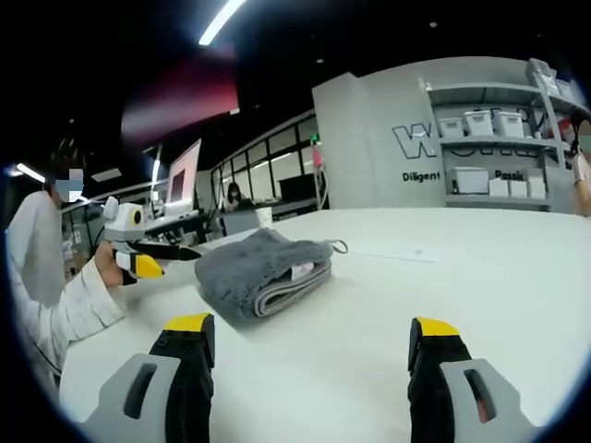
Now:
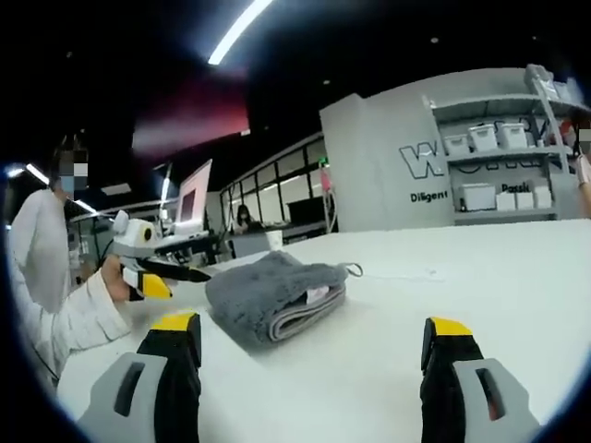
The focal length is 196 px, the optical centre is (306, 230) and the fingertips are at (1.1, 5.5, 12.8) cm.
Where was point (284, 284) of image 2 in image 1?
[269, 261]
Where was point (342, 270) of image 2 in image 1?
[327, 247]
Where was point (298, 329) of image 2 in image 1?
[283, 305]
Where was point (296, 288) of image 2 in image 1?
[281, 265]
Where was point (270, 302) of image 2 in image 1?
[255, 278]
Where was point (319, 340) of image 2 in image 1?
[304, 316]
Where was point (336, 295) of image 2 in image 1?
[321, 272]
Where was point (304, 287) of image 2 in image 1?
[288, 264]
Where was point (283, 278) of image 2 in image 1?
[269, 255]
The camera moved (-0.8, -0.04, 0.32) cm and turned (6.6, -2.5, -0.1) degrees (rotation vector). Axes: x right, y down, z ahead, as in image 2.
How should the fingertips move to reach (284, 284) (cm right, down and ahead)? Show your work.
Same point in image 1: (269, 261)
Lens distortion: small
With the camera's turn undone = (269, 261) rotated by (-6.6, 2.5, 0.1) degrees = (277, 284)
Parallax in x = 277 − 284 = -7 px, too small to triangulate
Depth by eye ≈ 21.2 cm
Right of the camera ≈ -2.4 cm
Down from the camera ≈ 6.1 cm
Offset = (right, down, depth) − fingertips = (-2.4, 6.1, 21.2) − (1.1, 5.5, 12.8) = (-3.5, 0.6, 8.4) cm
Between the fingers? no
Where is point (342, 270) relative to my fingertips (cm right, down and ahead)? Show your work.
Same point in image 1: (327, 247)
Lens distortion: small
With the camera's turn undone = (327, 247) rotated by (-6.6, 2.5, 0.1) degrees = (336, 270)
Parallax in x = 336 − 342 = -6 px, too small to triangulate
Depth by eye ≈ 24.4 cm
Right of the camera ≈ 4.6 cm
Down from the camera ≈ 5.1 cm
Offset = (right, down, depth) − fingertips = (4.6, 5.1, 24.4) − (1.1, 5.5, 12.8) = (3.5, -0.4, 11.6) cm
Between the fingers? no
